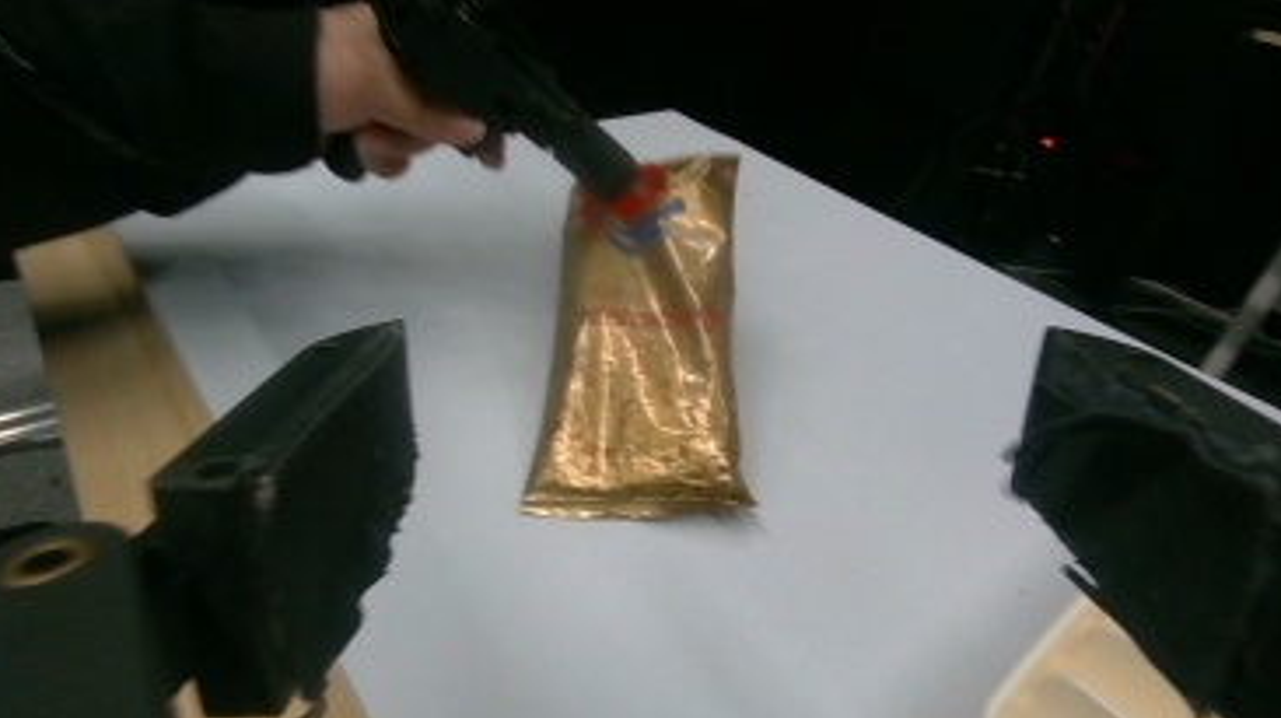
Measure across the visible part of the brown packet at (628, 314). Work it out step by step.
True size: about 14.8 cm
Opposite edges: (623, 198), (639, 516)
Size in pixels = sqrt((639 - 623)^2 + (516 - 198)^2) = 318 px
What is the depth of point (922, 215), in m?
1.631
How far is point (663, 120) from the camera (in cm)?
74.5
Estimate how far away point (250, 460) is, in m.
0.064
